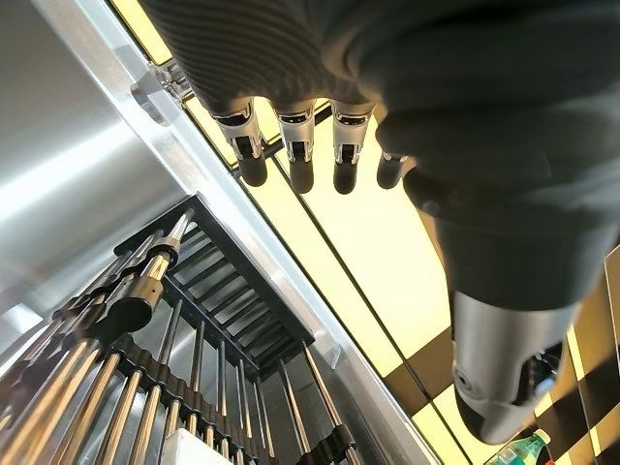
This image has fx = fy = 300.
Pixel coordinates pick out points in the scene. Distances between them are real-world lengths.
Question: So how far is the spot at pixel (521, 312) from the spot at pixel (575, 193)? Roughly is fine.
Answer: about 3 centimetres

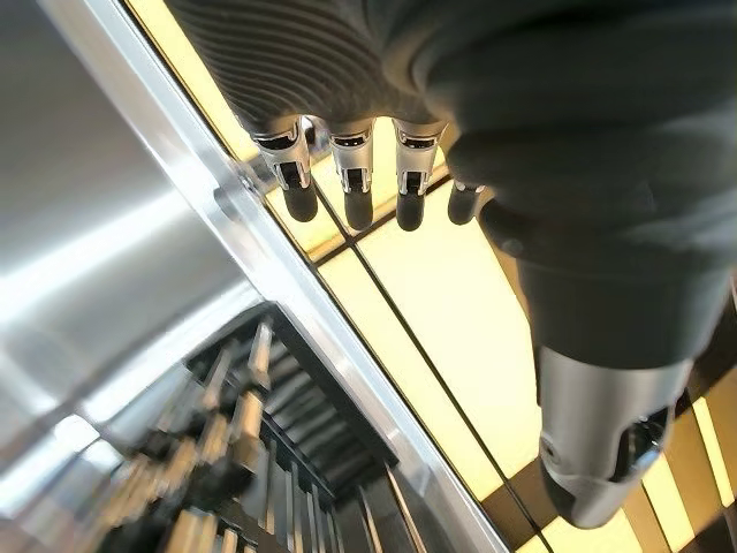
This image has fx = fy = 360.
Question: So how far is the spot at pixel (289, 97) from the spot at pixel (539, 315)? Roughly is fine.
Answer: about 8 centimetres

